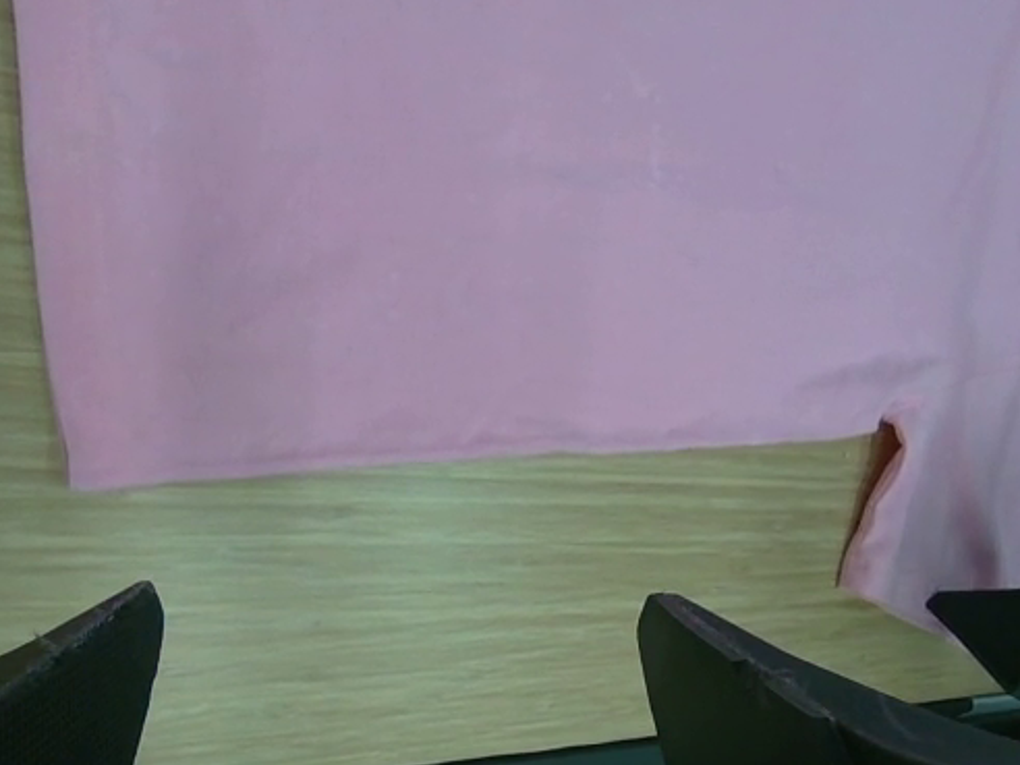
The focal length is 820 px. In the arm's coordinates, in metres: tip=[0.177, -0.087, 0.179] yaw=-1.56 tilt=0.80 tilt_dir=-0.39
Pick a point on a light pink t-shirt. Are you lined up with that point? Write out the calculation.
Light pink t-shirt: pixel (347, 231)
Spot straight below the gripper: (237, 481)
Error right in the image ≈ 0.042 m
Error up in the image ≈ 0.093 m
Image right, in the arm's axes = (cos(yaw), sin(yaw)) = (cos(-1.56), sin(-1.56)) = (0.011, -1.000)
Image up, in the arm's axes = (-sin(yaw), cos(yaw)) = (1.000, 0.011)
Move = error right · image right + error up · image up = 0.042 · (0.011, -1.000) + 0.093 · (1.000, 0.011) = (0.093, -0.041) m
Goal = tip + move = (0.177, -0.087) + (0.093, -0.041) = (0.270, -0.128) m
Length of the move = √(0.093² + (-0.041)²) = 0.102 m
Lined up (within 0.02 m)? 0.102 ≥ 0.02, so no
